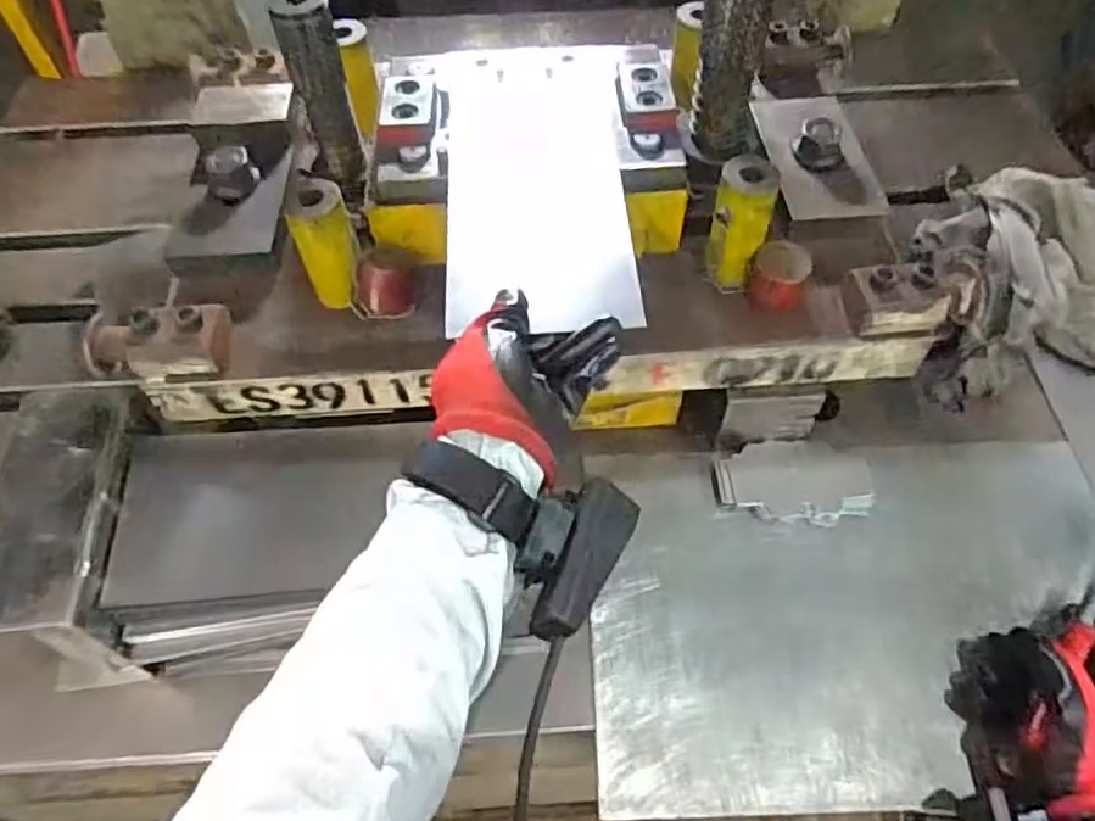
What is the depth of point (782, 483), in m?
0.61
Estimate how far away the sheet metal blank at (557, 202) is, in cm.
54.5
